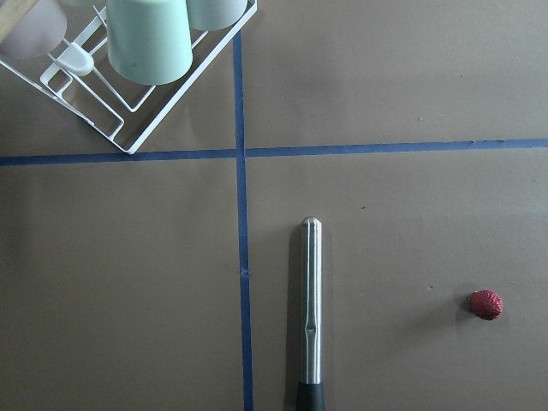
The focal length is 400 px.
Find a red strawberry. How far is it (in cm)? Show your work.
Pixel: (485, 304)
Edge pixels: (486, 290), (486, 319)
Size in the image = 319 - 290 = 29 px
Physical size: about 3.0 cm
Depth = focal length * physical size / size in the image = 400 * 3.0 / 29 = 41.4 cm
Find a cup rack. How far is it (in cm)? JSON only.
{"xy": [126, 110], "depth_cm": 44.8}
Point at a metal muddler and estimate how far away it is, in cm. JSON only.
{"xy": [311, 385], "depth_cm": 40.8}
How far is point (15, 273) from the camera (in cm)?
43.3
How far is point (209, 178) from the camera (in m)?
0.45
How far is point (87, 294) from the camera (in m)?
0.43
